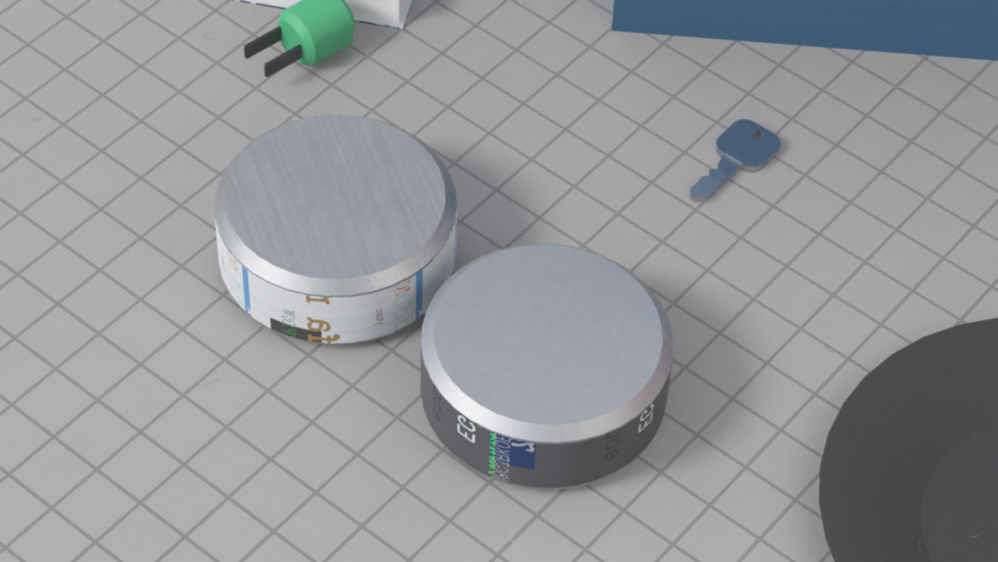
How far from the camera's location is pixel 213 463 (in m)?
0.806

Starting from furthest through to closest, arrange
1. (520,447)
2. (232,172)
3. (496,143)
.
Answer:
(496,143), (232,172), (520,447)

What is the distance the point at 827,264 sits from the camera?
0.871 m

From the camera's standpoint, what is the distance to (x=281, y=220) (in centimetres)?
83.0

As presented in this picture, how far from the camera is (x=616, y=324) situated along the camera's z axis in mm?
805

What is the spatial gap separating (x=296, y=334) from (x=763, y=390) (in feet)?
0.538

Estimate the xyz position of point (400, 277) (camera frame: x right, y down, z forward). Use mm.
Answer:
(-34, -1, 819)

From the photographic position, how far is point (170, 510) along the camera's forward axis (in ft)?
2.602

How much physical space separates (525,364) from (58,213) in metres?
0.196

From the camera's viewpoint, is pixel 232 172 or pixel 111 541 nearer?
pixel 111 541

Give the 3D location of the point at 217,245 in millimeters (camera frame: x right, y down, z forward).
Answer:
(-100, -12, 847)

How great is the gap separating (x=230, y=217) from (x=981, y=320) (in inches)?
10.39

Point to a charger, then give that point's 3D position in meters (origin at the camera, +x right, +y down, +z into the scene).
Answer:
(306, 33), at (-0.073, -0.094, 0.910)

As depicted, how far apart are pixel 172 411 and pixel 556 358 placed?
0.134 metres

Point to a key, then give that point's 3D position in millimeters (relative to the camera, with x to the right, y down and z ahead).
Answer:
(737,156), at (90, -47, 899)

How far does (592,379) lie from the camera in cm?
79.0

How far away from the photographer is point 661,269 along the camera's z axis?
0.867 metres

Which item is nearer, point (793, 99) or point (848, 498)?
point (848, 498)

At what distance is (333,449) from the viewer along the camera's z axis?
31.93 inches
